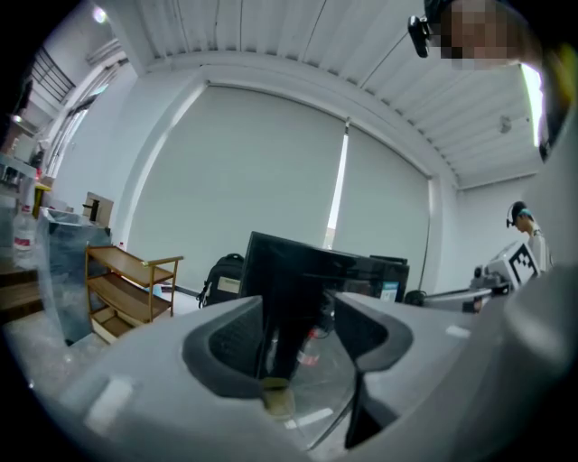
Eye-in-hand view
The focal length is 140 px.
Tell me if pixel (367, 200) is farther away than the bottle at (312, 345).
Yep.
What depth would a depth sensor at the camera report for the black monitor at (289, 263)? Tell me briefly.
19.0 centimetres.
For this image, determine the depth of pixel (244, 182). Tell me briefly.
Approximately 104.6 centimetres.
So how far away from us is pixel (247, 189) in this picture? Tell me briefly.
Estimated at 105.2 centimetres.
